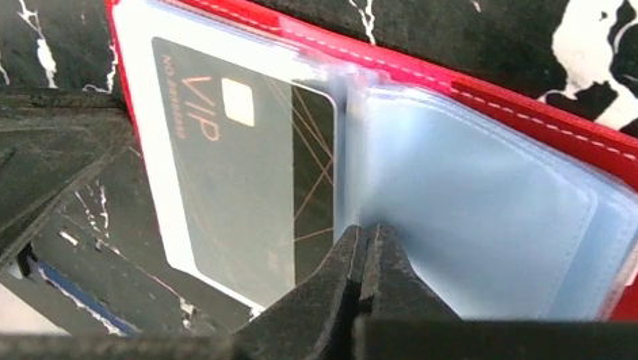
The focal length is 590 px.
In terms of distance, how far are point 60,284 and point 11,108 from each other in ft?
0.620

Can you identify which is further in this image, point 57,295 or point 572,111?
point 57,295

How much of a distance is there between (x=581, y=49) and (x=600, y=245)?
0.123 feet

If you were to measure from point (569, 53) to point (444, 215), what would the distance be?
4.4 centimetres

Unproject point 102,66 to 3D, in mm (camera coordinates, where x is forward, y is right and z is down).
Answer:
(195, -67, -36)

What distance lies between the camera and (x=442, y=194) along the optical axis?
0.124 metres

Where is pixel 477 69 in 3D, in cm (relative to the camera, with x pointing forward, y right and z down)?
(11.4, 3.2, -2.2)

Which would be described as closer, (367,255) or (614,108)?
(614,108)

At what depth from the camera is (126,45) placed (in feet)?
0.512

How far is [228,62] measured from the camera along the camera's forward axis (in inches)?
5.48

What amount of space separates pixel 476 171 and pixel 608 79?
3.1 centimetres

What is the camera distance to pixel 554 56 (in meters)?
0.103

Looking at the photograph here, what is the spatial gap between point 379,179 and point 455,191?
0.061 feet

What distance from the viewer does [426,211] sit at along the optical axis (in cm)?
12.9

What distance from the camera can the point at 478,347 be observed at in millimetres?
32

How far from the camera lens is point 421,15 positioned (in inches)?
4.56

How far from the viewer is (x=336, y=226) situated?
0.150 m

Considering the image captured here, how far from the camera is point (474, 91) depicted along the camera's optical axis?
11.5 cm

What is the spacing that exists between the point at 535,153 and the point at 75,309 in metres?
0.303

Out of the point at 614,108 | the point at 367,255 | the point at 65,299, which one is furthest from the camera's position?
the point at 65,299

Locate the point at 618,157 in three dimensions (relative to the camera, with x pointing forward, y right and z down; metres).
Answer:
(0.104, 0.056, -0.004)

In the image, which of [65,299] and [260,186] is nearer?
[260,186]

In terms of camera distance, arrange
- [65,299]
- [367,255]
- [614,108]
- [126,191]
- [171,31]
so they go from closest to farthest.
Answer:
1. [614,108]
2. [367,255]
3. [171,31]
4. [126,191]
5. [65,299]
